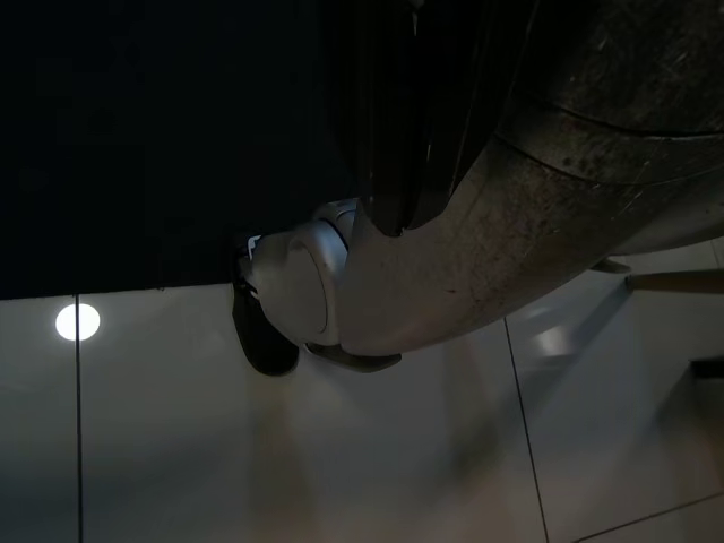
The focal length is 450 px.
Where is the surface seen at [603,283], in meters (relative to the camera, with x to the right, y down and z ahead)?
(0.415, 0.007, 0.764)

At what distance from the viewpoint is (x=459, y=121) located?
0.233 ft

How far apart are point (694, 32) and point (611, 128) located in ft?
0.068

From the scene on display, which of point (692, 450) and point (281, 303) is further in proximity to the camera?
point (692, 450)

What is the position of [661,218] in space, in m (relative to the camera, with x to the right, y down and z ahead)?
(0.080, -0.016, 0.118)

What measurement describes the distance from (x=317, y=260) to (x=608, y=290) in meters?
0.682

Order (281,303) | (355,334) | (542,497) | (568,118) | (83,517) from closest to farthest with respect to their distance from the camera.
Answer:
(568,118) < (355,334) < (281,303) < (83,517) < (542,497)

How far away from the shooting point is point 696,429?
0.812m

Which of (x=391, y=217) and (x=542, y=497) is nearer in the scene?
(x=391, y=217)

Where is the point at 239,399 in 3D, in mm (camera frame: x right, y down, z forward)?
(-144, 142, 530)

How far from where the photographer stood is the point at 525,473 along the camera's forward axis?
65.1 centimetres

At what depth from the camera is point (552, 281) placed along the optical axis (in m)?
0.142

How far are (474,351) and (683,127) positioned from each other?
590 millimetres

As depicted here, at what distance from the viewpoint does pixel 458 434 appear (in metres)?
0.623

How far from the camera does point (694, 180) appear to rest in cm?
10.4

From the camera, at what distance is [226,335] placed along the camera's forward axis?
53.9 cm

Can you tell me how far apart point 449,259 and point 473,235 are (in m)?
0.015

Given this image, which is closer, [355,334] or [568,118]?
[568,118]

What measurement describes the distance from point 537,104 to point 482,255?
0.051m

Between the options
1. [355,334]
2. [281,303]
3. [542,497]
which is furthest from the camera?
[542,497]

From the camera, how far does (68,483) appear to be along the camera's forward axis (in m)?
0.464

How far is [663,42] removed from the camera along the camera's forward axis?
87 millimetres

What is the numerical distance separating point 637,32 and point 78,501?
0.585m
